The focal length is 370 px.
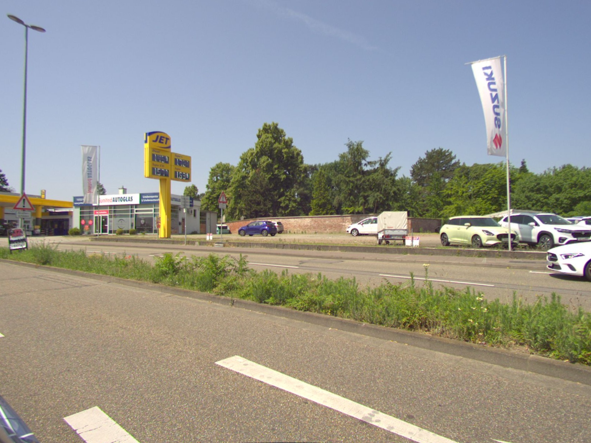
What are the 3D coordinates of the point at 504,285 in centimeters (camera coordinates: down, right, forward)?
(149, 496, 885)

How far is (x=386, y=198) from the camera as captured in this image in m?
42.6

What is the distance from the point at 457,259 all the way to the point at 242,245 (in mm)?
12371

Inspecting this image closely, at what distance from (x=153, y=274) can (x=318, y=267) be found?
5.83 metres

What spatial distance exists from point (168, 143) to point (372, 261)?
20266mm

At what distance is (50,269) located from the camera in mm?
12223

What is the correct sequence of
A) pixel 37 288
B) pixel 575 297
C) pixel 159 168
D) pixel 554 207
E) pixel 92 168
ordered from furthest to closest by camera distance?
pixel 554 207
pixel 92 168
pixel 159 168
pixel 37 288
pixel 575 297

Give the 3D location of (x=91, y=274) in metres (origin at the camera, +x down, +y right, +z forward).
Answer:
(1.51, -6.03, 10.78)

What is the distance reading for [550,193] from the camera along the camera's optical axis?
205ft

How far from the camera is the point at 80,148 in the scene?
3107 centimetres

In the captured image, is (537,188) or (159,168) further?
(537,188)

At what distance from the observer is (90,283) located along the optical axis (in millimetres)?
9837

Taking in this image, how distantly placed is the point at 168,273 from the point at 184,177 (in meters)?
21.7

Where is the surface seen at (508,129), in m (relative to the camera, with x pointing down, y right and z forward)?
(-3.62, 8.59, 15.06)

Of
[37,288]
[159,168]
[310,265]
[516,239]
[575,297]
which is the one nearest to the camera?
[575,297]

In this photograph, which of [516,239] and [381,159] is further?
[381,159]

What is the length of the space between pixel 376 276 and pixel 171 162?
22500mm

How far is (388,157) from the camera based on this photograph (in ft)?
137

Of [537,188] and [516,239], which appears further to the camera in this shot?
[537,188]

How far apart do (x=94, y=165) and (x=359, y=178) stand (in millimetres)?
27401

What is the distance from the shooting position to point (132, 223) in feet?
138

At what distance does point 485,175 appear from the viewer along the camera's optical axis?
74.7 metres

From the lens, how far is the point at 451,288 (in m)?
8.56
